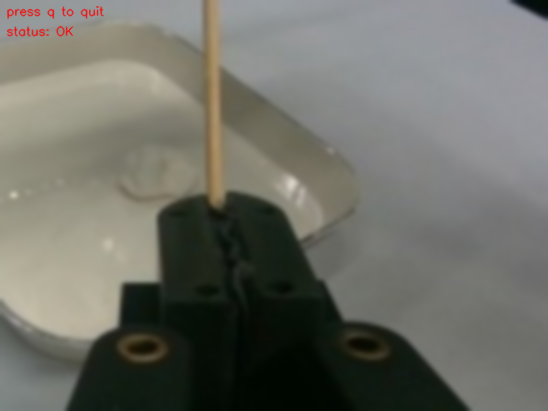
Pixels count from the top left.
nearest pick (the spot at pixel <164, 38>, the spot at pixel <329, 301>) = spot at pixel <329, 301>
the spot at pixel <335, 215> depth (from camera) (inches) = 9.8
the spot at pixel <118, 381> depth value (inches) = 2.5
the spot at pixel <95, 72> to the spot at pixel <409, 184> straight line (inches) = 6.0
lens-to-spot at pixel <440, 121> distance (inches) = 13.6
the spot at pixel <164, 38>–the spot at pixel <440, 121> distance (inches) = 5.9
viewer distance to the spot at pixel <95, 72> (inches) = 11.1
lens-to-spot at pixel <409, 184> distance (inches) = 11.5
